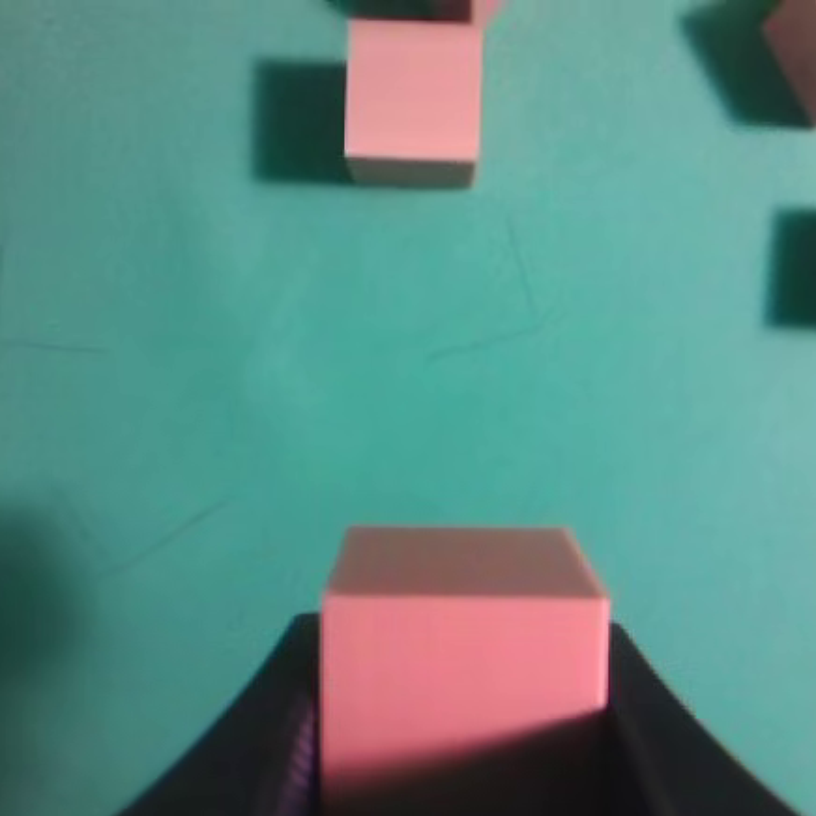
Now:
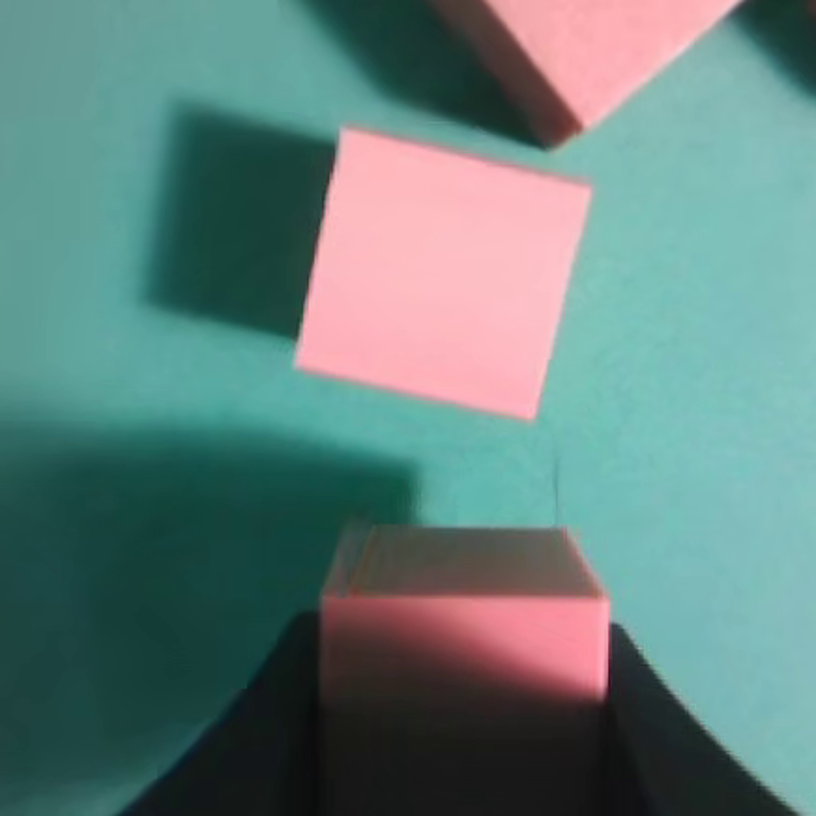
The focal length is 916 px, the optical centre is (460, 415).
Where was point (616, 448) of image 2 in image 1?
[545, 213]
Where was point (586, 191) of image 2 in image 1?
[479, 31]
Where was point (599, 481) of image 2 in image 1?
[540, 235]
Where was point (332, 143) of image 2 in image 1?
[341, 64]
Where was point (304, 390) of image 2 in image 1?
[351, 211]
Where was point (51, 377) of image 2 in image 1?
[205, 230]
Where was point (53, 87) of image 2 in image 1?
[183, 65]
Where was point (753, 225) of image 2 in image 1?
[596, 64]
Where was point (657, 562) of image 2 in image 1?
[587, 279]
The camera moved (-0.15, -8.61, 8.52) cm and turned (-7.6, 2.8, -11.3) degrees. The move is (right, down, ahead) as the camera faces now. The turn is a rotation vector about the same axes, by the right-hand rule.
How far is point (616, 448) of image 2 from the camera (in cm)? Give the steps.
Same point in image 1: (545, 213)
Lens distortion: small
With the camera's turn undone = (545, 213) rotated by (7.6, -2.8, 11.3) degrees = (554, 100)
Shift in y = 100 − 448 = -348 px
Pixels from centre = 100 − 415 = -315 px
Depth = (focal length × move down − pixels from centre × move ahead) / shift = (916 × (-8.61) − (-315) × 8.52) / (-348) = (-7886.76 − (-2683.8)) / (-348) = -5202.96 / (-348) = 15.0 cm
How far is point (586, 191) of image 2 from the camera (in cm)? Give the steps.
Same point in image 1: (479, 31)
Lens distortion: small
With the camera's turn undone = (479, 31) rotated by (7.6, -2.8, 11.3) degrees = (527, -112)
Shift in y = -112 − 191 = -303 px
Pixels from centre = -112 − 415 = -527 px
Depth = (focal length × move down − pixels from centre × move ahead) / shift = (916 × (-8.61) − (-527) × 8.52) / (-303) = (-7886.76 − (-4490.04)) / (-303) = -3396.72 / (-303) = 11.2 cm
